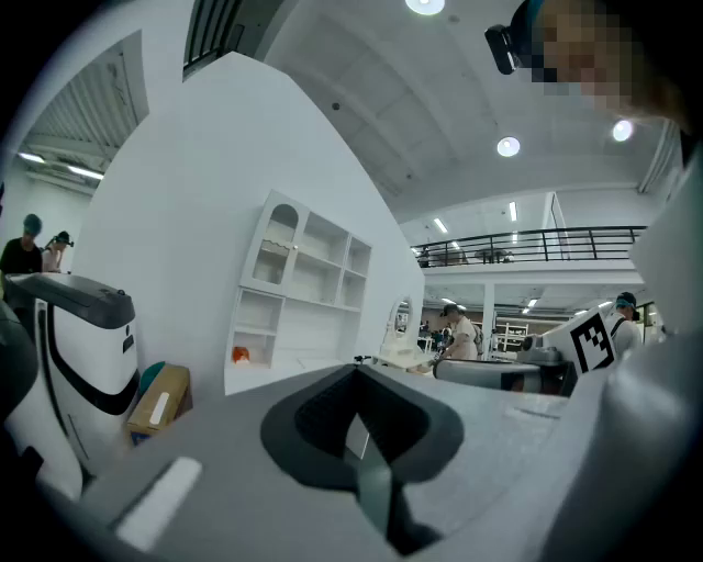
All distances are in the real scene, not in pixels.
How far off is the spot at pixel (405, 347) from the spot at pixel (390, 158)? They're about 4.91 m apart.
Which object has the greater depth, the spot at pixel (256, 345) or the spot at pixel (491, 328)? It's the spot at pixel (491, 328).
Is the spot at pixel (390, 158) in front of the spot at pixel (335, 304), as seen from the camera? no
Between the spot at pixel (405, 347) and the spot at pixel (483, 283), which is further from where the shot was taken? The spot at pixel (483, 283), by depth.
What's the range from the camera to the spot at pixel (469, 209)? 4.13 m from the camera.
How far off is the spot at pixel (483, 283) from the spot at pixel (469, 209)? They're about 2.47 m apart.
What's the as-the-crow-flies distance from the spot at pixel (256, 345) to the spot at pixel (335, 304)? Looks like 0.66 m.
